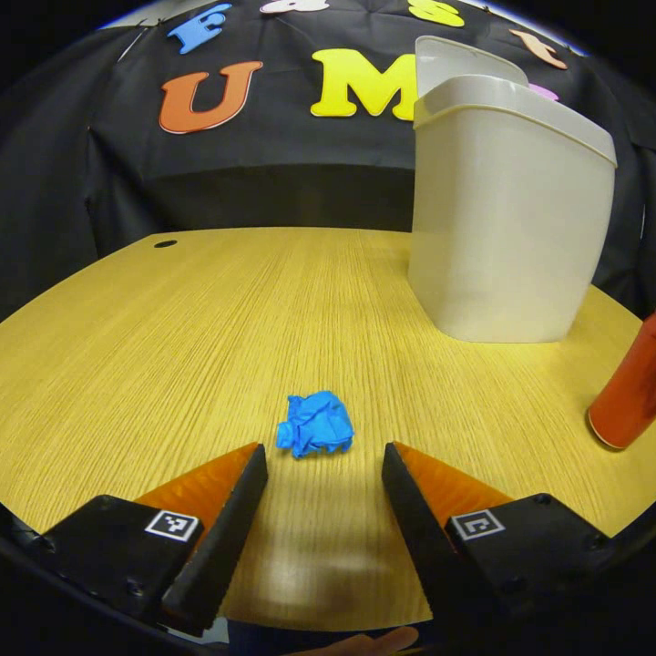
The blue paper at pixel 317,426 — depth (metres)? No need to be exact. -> The camera is 0.14 m from the blue paper at pixel 317,426.
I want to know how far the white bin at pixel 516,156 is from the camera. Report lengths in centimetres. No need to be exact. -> I'd say 14 cm.
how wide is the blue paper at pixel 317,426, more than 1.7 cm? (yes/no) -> Yes
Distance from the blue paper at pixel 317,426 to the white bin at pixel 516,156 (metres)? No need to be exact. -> They're about 0.24 m apart.
